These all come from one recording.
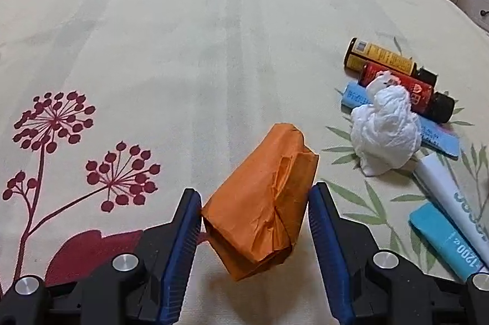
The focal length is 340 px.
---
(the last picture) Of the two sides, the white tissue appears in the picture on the right.
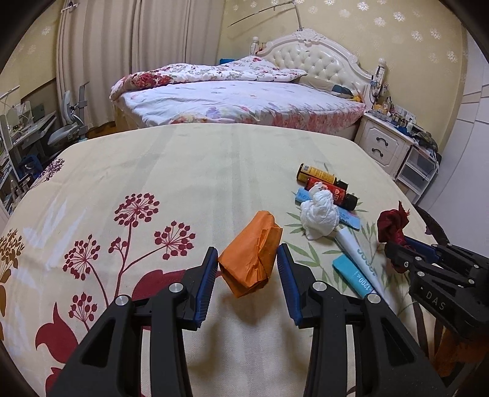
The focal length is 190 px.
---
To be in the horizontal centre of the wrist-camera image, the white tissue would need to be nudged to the left.
